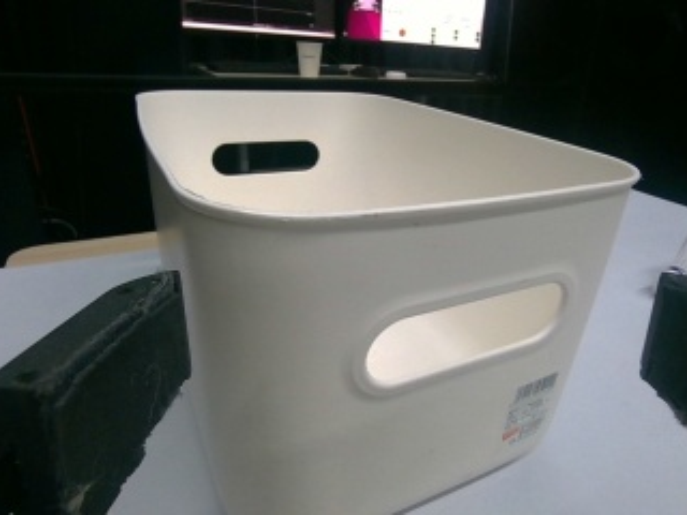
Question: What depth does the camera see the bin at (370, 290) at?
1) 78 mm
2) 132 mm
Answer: 2)

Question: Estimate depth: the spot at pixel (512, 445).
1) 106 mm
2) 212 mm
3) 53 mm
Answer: 2)

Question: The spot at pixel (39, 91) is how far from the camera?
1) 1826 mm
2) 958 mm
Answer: 2)

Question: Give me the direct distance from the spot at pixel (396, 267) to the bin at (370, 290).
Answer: 10 mm.

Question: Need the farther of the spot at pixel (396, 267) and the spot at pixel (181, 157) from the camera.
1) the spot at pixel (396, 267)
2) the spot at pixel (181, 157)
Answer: 2)

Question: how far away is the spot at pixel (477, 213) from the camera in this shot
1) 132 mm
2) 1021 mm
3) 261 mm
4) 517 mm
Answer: 1)

